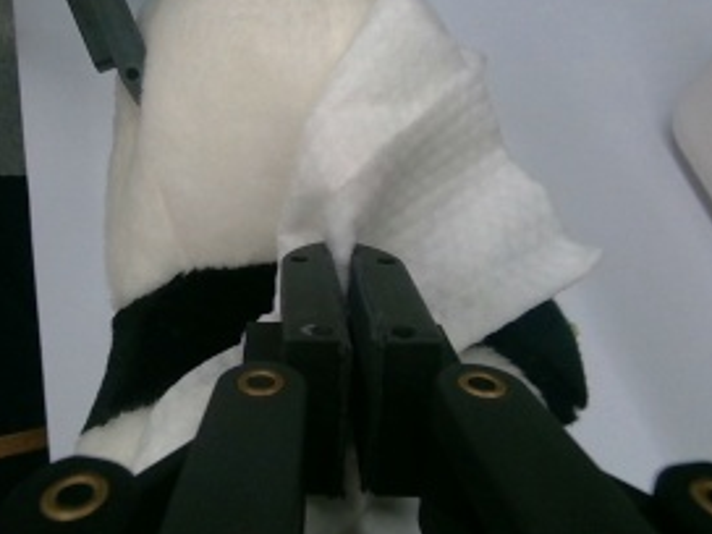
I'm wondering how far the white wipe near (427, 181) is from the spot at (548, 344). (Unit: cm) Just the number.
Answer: 4.3
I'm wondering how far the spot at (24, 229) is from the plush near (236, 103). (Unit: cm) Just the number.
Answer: 28.7
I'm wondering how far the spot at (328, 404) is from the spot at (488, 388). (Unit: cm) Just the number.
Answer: 2.1
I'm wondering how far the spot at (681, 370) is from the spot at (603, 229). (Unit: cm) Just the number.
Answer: 7.5
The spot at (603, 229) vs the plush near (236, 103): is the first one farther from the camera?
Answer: Yep
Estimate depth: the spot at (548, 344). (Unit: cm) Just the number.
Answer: 12.8
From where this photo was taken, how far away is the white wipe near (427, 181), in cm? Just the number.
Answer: 12.7
